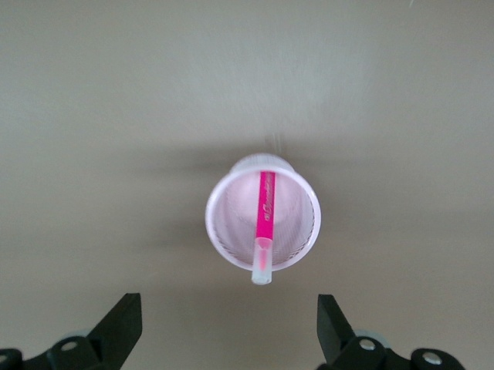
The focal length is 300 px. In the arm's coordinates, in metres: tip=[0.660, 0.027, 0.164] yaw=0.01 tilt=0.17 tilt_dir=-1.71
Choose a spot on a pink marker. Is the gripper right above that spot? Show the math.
Pink marker: pixel (263, 244)
Spot straight below the gripper: (243, 208)
Error right in the image ≈ 0.020 m
Error up in the image ≈ -0.006 m
Image right, in the arm's axes = (cos(yaw), sin(yaw)) = (cos(0.01), sin(0.01)) = (1.000, 0.010)
Image up, in the arm's axes = (-sin(yaw), cos(yaw)) = (-0.010, 1.000)
Move = error right * image right + error up * image up = 0.020 * (1.000, 0.010) + (-0.006) * (-0.010, 1.000) = (0.020, -0.006) m
New position = tip + move = (0.660, 0.027) + (0.020, -0.006) = (0.680, 0.021) m
Distance to move = sqrt(0.020^2 + (-0.006)^2) = 0.021 m
Lined up (within 0.02 m)? 0.021 >= 0.02, so no
